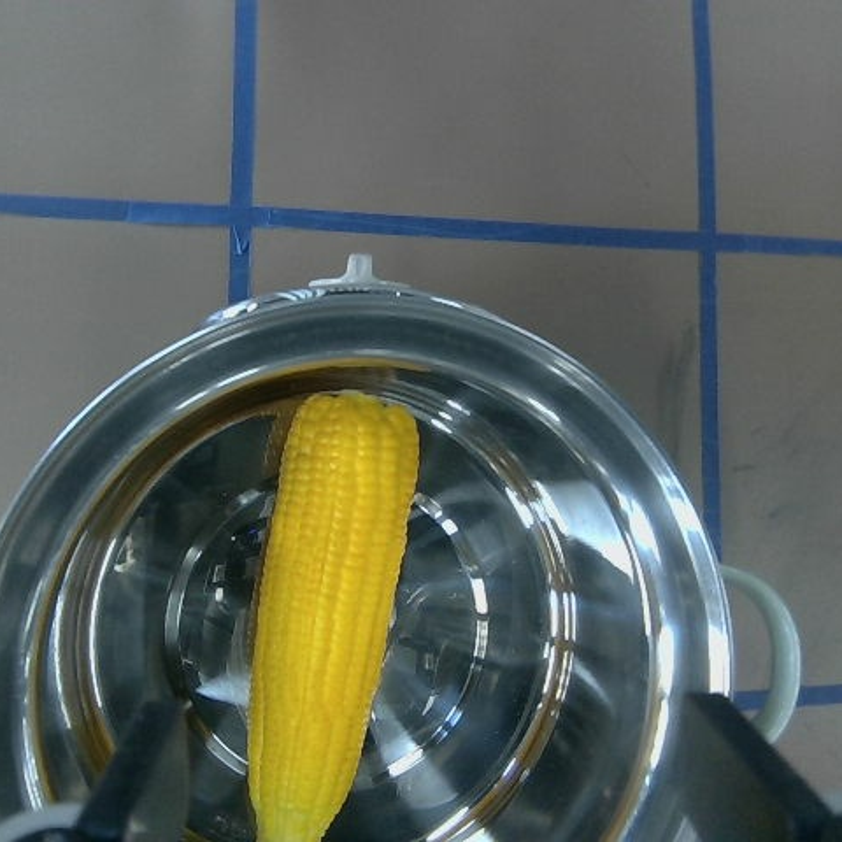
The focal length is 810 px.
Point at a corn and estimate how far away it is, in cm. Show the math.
Location: (351, 448)
Endpoints: (257, 608), (387, 630)
Apparent size = √((387 - 257)² + (630 - 608)²) = 132 px
Real size ≈ 4.8 cm
Depth = focal length · real size / apparent size = 810 · 4.8 / 132 = 29.5 cm
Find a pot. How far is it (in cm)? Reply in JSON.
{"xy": [562, 609], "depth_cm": 31.8}
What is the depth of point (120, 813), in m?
0.111
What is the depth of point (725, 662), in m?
0.274
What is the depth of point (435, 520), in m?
0.342
